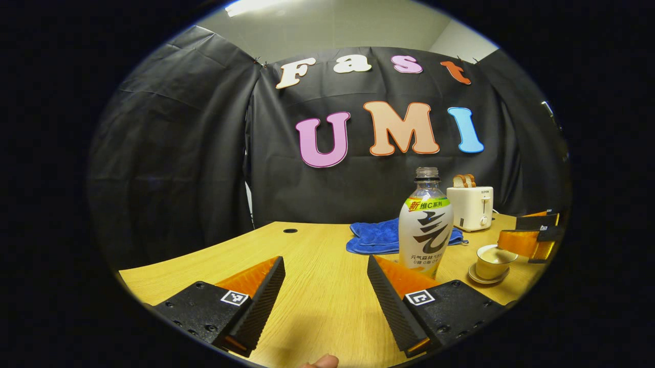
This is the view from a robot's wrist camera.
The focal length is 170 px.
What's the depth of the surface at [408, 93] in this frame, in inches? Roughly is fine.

30

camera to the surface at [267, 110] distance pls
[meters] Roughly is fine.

1.02

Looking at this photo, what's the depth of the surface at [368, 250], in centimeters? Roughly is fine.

39

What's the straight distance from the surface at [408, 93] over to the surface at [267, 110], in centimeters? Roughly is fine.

97

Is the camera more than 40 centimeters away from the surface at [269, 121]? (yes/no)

yes

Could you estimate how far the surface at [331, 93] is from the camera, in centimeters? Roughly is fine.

88

